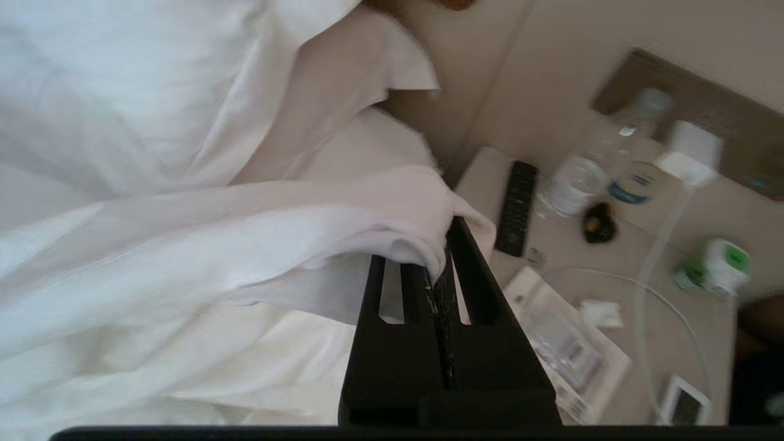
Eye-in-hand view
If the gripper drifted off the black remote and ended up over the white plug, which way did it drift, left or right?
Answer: Right.
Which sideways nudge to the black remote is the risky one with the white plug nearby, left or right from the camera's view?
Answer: Right.
